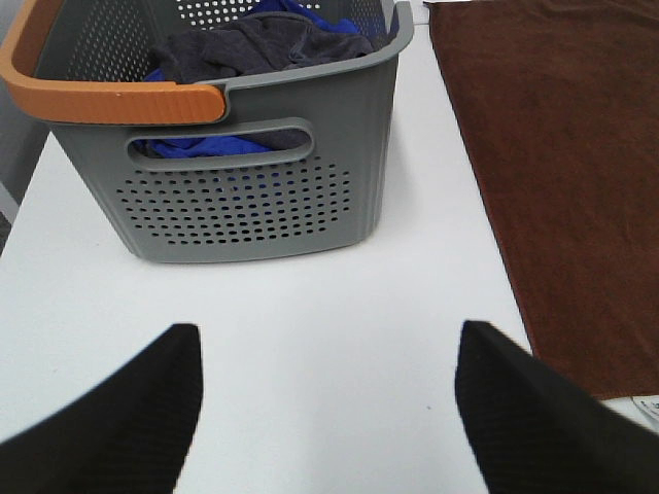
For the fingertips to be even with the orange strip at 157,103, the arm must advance 19.8cm.
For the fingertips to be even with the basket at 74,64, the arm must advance 32.0cm.
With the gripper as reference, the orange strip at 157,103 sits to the left.
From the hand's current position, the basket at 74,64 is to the left.
